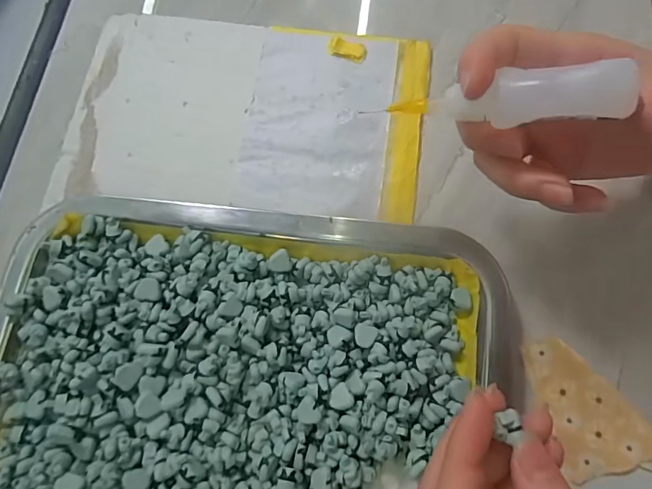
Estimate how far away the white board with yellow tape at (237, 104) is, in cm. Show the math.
Edges: (73, 109), (423, 124)
Physical size ~ 22.0 cm
Apparent size = sqrt((423 - 73)**2 + (124 - 109)**2) = 350 px
Focal length ~ 460 px
Depth = focal length * physical size / apparent size = 460 * 22.0 / 350 = 28.9 cm
